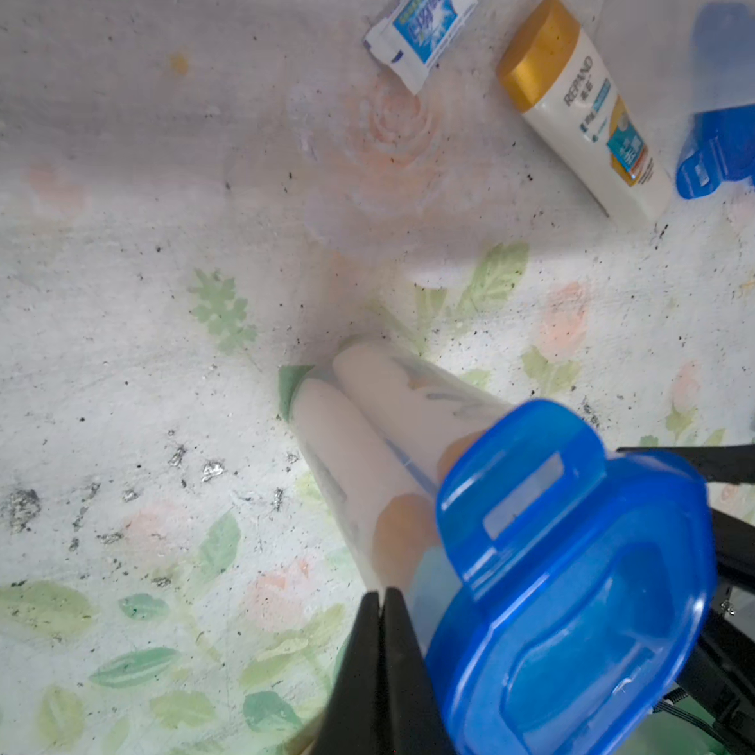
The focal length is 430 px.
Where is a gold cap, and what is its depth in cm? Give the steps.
Pixel: (543, 43)
Opposite edges: (513, 37), (561, 71)
Size in the image = sqrt((561 - 513)**2 + (71 - 37)**2) = 59 px
Physical size ~ 2.7 cm
Depth = focal length * physical size / size in the image = 430 * 2.7 / 59 = 19.7 cm
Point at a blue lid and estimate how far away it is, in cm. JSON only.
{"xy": [577, 533], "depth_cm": 8.8}
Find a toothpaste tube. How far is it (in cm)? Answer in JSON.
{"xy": [406, 41], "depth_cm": 17.8}
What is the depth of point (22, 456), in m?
0.166
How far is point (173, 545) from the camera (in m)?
0.201
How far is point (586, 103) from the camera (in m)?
0.206
